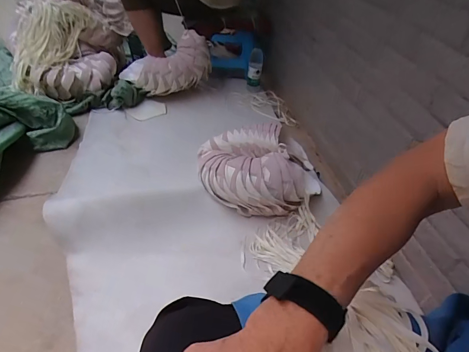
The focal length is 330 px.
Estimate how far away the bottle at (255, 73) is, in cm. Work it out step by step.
Edge pixels: (256, 47), (253, 92)
True size ≈ 21.0 cm
Size in pixels = √((256 − 253)² + (92 − 47)²) = 45 px
Depth = focal length × true size ÷ size in pixels = 330 × 21.0 ÷ 45 = 154.0 cm
